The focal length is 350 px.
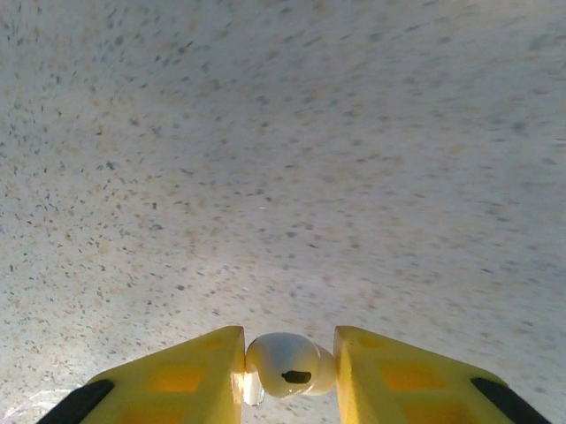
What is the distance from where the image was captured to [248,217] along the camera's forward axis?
0.570ft

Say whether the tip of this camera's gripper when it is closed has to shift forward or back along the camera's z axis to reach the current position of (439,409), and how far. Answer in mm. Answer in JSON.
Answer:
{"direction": "back", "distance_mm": 35}

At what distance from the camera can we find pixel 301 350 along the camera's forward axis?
0.288 feet

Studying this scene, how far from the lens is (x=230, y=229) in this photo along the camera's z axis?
0.581ft

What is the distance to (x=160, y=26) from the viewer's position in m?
0.149

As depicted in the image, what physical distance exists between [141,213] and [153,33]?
8.6 centimetres

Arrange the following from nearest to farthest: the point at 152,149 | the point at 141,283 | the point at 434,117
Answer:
the point at 434,117 < the point at 152,149 < the point at 141,283

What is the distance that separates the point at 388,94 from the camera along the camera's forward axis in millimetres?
147

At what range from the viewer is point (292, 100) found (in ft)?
0.502

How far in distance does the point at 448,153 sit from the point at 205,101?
0.111 metres

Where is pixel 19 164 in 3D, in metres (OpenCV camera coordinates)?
(-0.139, -0.027, 0.179)

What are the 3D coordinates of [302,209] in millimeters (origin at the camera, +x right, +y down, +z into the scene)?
(9, -3, 169)

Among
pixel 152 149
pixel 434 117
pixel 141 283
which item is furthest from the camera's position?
pixel 141 283

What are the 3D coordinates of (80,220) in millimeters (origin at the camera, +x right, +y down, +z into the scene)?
(-111, 3, 186)

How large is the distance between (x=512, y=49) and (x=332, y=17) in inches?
2.86

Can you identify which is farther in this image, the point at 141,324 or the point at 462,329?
the point at 141,324

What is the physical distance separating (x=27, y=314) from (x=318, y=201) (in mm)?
194

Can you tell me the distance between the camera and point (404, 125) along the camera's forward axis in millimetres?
151

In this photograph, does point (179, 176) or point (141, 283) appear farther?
point (141, 283)

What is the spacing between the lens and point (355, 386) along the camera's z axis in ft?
0.223

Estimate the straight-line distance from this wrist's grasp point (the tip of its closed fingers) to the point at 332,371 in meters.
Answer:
0.014

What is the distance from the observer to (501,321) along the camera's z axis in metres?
0.175

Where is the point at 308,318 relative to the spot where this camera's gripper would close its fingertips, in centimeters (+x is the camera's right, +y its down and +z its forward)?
(1.2, 2.2, 9.6)

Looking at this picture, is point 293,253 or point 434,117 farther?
point 293,253

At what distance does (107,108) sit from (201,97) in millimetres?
47

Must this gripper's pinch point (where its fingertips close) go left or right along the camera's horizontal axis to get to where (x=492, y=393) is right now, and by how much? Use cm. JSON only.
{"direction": "right", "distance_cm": 3.4}

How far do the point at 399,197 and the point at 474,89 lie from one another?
54 millimetres
